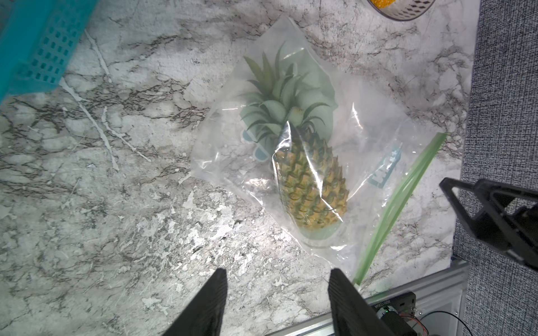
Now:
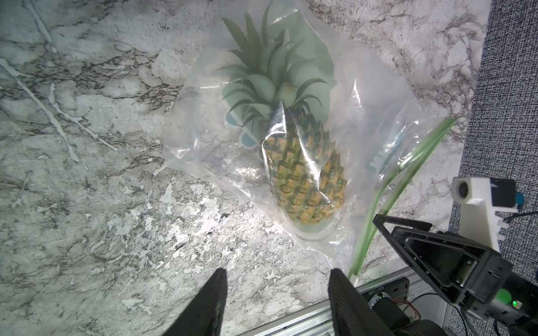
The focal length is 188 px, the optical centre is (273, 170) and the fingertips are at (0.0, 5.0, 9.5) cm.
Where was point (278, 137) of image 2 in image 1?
[287, 151]
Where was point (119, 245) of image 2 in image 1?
[145, 246]
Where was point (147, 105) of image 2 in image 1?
[178, 124]
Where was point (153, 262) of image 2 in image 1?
[173, 263]
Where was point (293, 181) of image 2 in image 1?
[300, 190]
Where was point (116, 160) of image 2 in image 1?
[149, 169]
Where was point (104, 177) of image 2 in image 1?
[137, 184]
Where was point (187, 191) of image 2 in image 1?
[206, 198]
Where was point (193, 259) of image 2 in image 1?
[208, 262]
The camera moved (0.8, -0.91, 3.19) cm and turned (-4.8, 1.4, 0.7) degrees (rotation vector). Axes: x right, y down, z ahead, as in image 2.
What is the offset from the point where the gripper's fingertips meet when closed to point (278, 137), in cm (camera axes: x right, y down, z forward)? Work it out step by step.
Match in image 1: (287, 151)
Lens distortion: small
Without the rotation = (287, 151) rotated by (4.8, -1.4, -0.7) degrees = (282, 135)
Disparity in x = 282 - 278 = 4 px, too small to triangulate
Depth by eye ≈ 20.8 cm
Right of the camera ≈ 0.6 cm
Down from the camera ≈ -3.4 cm
From the fingertips = (right, down, depth) - fingertips = (0.6, -3.4, 20.8) - (0.0, 5.0, 9.5) = (0.6, -8.4, 11.3) cm
Between the fingers? no
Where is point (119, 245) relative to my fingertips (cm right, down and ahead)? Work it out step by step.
Match in image 1: (145, 246)
Lens distortion: small
Without the rotation = (145, 246) rotated by (4.8, -1.4, -0.7) degrees = (143, 231)
Disparity in x = 143 - 119 = 24 px
Pixels from centre = 143 - 273 = -130 px
Depth = (focal length × move right - pixels from centre × move ahead) / disparity = (188 × 0.8 - (-130) × 3.19) / 24 = (150.4 - (-414.7)) / 24 = 565.1 / 24 = 23.5 cm
Right of the camera ≈ -19.3 cm
Down from the camera ≈ 8.8 cm
From the fingertips = (right, down, depth) - fingertips = (-19.3, 8.8, 23.5) - (0.0, 5.0, 9.5) = (-19.3, 3.8, 14.0) cm
Between the fingers? no
